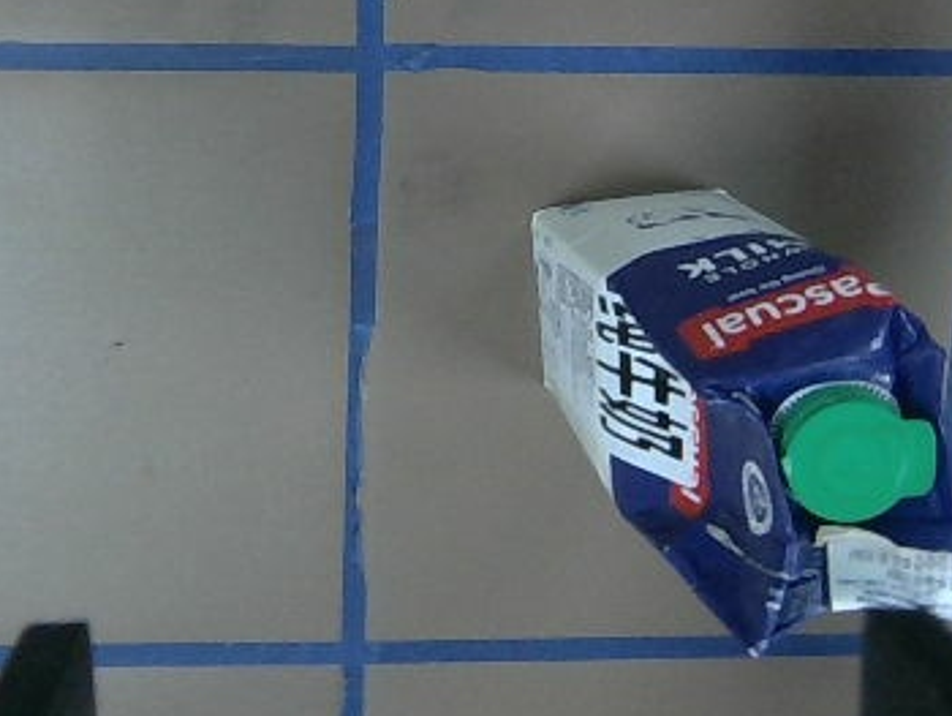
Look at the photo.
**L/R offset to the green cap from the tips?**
10 cm right, approximately.

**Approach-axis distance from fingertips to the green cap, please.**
I'd say 13 cm.

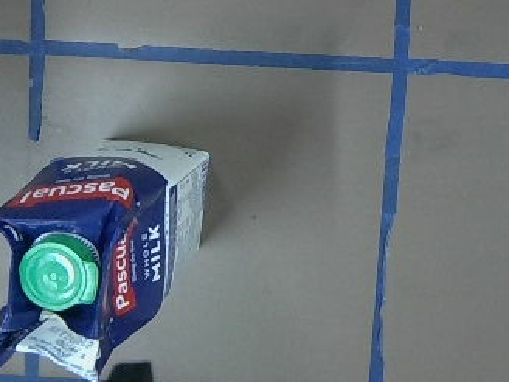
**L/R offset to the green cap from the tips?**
12 cm left, approximately.

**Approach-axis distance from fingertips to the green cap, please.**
I'd say 14 cm.

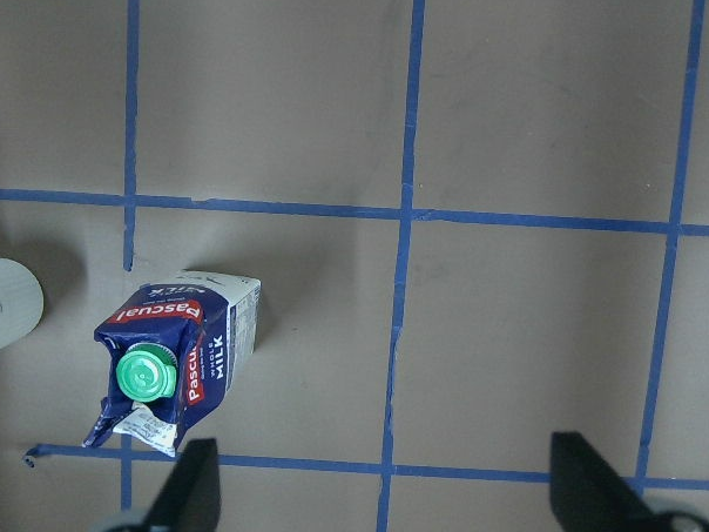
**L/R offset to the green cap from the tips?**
12 cm left, approximately.

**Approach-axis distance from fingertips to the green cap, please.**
I'd say 14 cm.

